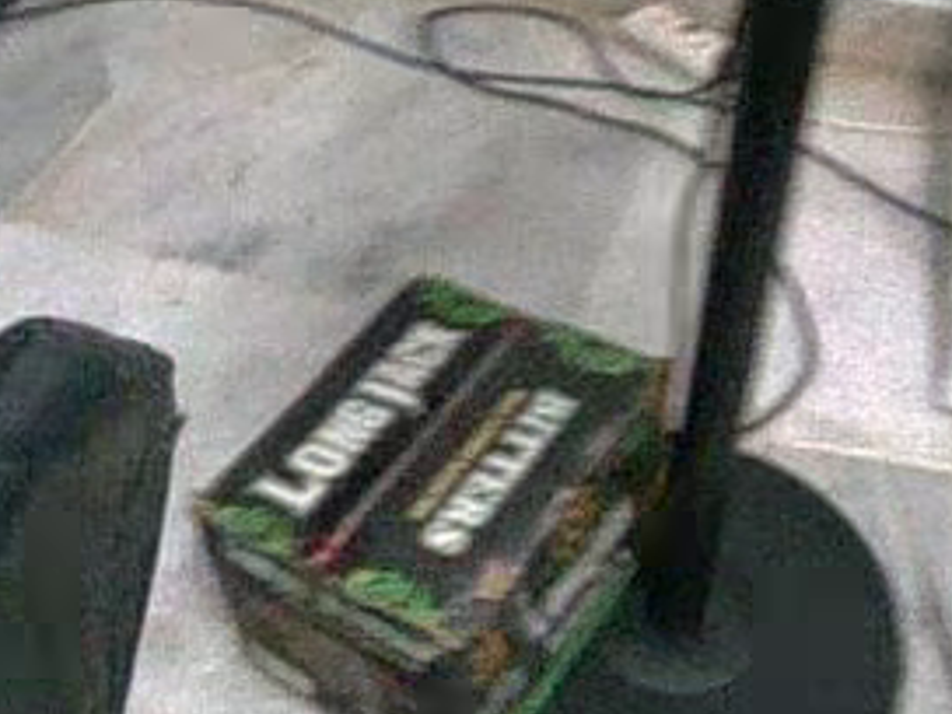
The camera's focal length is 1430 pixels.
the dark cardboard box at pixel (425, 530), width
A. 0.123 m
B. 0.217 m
B
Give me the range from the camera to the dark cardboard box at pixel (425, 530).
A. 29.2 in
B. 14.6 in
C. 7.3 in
A
